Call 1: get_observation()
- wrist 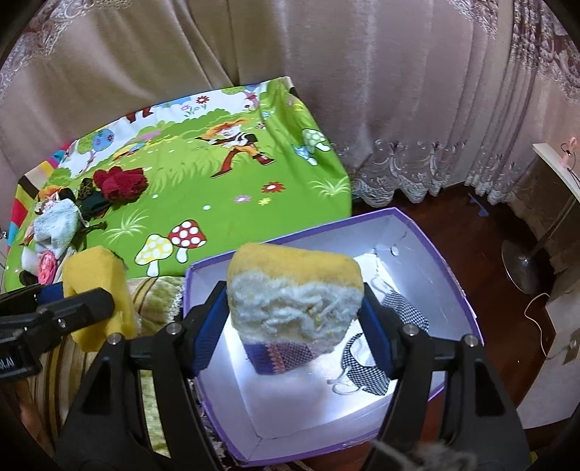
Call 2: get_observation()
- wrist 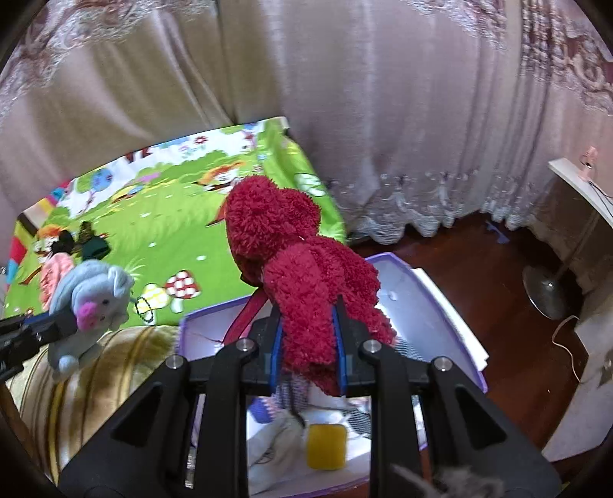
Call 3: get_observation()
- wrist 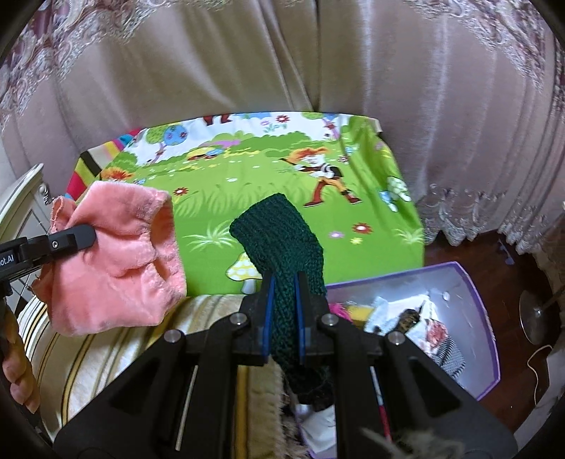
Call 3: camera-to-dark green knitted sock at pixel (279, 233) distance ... 14.6 centimetres
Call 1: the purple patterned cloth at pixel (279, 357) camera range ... 25.4 centimetres
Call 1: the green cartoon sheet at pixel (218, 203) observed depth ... 32.8 centimetres
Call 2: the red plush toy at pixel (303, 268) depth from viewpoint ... 10.9 centimetres
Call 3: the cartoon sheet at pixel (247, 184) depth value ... 47.3 centimetres
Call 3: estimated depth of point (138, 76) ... 47.6 centimetres
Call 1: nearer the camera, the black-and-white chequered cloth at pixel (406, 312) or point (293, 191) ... the black-and-white chequered cloth at pixel (406, 312)
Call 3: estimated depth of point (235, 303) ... 24.0 centimetres
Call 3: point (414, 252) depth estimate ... 32.4 centimetres
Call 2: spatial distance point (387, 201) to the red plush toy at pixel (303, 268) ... 88.4 centimetres
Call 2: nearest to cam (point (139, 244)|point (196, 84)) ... point (139, 244)
